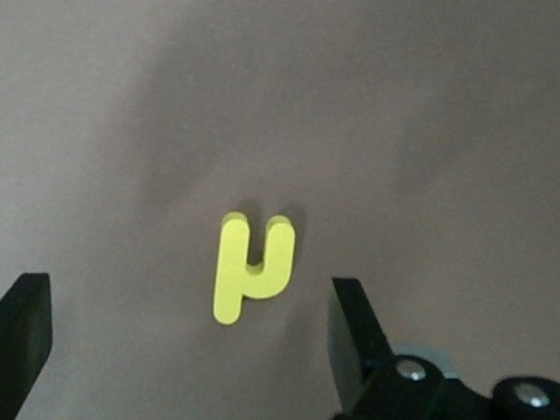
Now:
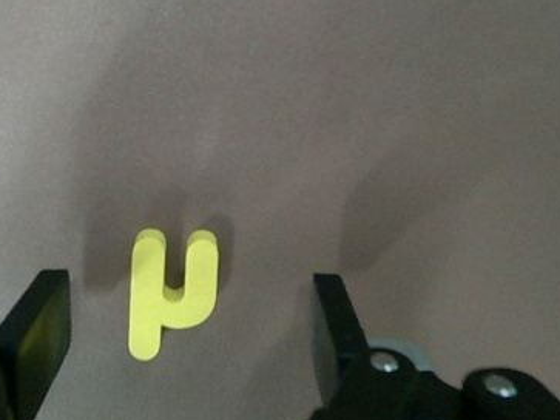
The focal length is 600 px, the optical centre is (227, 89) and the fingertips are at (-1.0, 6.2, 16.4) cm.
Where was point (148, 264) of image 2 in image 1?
[234, 243]
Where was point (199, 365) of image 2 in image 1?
[271, 331]
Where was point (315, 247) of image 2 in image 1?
[374, 236]
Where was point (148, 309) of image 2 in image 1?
[232, 281]
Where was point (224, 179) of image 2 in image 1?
[294, 172]
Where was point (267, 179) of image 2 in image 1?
[335, 175]
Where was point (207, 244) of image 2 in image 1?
[285, 227]
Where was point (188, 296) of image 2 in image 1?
[266, 271]
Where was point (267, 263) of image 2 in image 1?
[333, 247]
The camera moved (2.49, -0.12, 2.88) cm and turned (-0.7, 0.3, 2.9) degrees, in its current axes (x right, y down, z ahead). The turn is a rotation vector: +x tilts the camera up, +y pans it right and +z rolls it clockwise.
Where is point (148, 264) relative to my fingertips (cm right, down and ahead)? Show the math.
Match in image 1: (234, 243)
Lens distortion: small
Corrected for the turn = (234, 243) rotated by (0.7, -0.3, -2.9) degrees = (238, 235)
Parallax in x = 238 - 148 = 90 px
Pixels from centre = 238 - 227 = 11 px
Depth = (focal length · move right - pixels from centre · move ahead) / parallax = (600 · 2.49 - 11 · 2.88) / 90 = (1494 - 31.68) / 90 = 1462.32 / 90 = 16.2 cm
Right of the camera = (x - centre x) · depth / focal length = (148 - 227) · 16.2 / 600 = -2.1 cm
Down from the camera = (y - centre y) · depth / focal length = (264 - 89) · 16.2 / 600 = 4.7 cm
From the fingertips = (right, down, depth) - fingertips = (-2.1, 4.7, 16.2) - (-1.0, 6.2, 16.4) = (-1.1, -1.5, -0.2) cm
Would the fingertips close on that exact spot? maybe
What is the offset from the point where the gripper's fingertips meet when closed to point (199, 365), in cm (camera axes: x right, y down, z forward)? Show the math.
Match in image 1: (271, 331)
Lens distortion: small
Corrected for the turn = (271, 331) rotated by (0.7, -0.3, -2.9) degrees = (280, 320)
Parallax in x = 280 - 199 = 81 px
Pixels from centre = 280 - 227 = 53 px
Depth = (focal length · move right - pixels from centre · move ahead) / parallax = (600 · 2.49 - 53 · 2.88) / 81 = (1494 - 152.64) / 81 = 1341.36 / 81 = 16.6 cm
Right of the camera = (x - centre x) · depth / focal length = (199 - 227) · 16.6 / 600 = -0.8 cm
Down from the camera = (y - centre y) · depth / focal length = (365 - 89) · 16.6 / 600 = 7.6 cm
From the fingertips = (right, down, depth) - fingertips = (-0.8, 7.6, 16.6) - (-1.0, 6.2, 16.4) = (0.2, 1.4, 0.2) cm
Would the fingertips close on that exact spot? maybe
